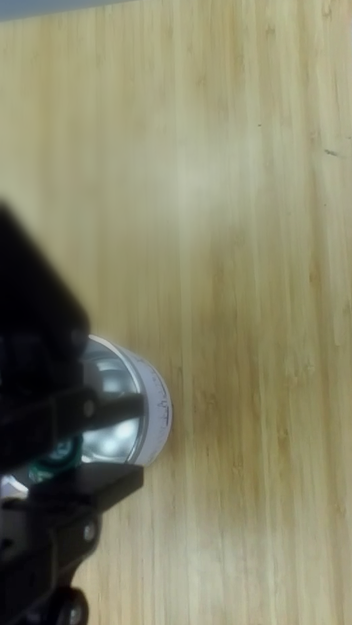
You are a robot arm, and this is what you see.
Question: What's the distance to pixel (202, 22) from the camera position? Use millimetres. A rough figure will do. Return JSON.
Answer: {"result_mm": 381}

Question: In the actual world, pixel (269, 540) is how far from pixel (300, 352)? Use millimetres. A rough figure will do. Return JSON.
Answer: {"result_mm": 120}

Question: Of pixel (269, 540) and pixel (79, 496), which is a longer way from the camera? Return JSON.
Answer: {"result": "pixel (269, 540)"}

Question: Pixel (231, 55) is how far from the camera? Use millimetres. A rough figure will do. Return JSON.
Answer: {"result_mm": 373}

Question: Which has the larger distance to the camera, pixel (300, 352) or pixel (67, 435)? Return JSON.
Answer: {"result": "pixel (300, 352)"}

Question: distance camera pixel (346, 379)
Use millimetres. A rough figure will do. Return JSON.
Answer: {"result_mm": 315}

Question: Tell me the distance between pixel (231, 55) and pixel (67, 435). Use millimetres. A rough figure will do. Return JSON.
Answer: {"result_mm": 340}

